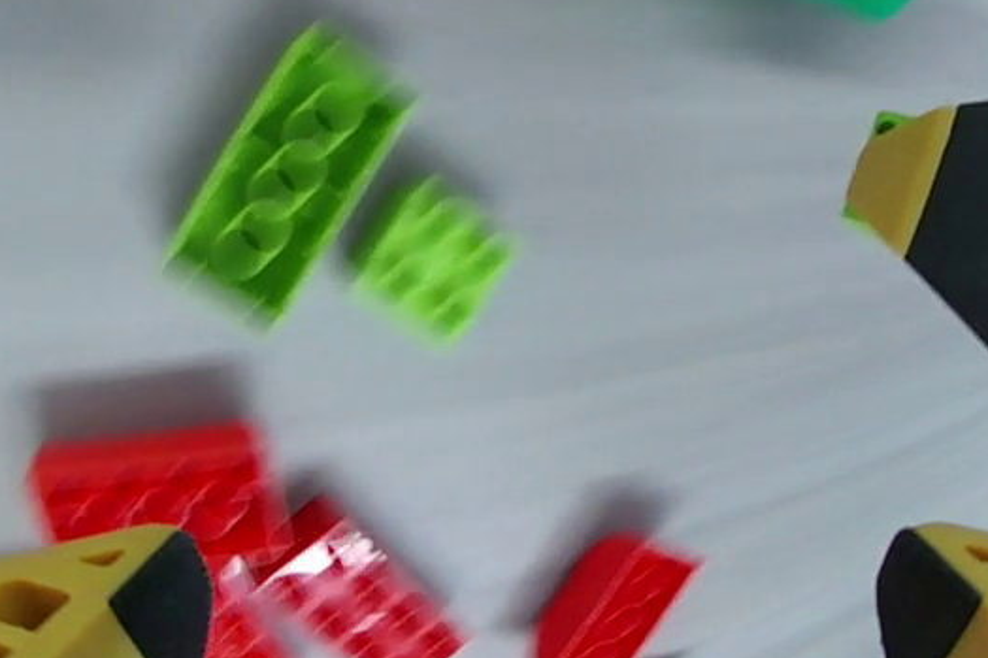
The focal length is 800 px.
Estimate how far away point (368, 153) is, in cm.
18.2
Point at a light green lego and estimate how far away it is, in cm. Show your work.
Location: (434, 259)
Opposite edges: (378, 220), (487, 295)
Size in the image = √((487 - 378)² + (295 - 220)²) = 132 px
Actual size ≈ 3.4 cm
Depth = focal length × actual size / size in the image = 800 × 3.4 / 132 = 20.6 cm
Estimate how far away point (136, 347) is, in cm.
18.2
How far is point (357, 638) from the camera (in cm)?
20.1
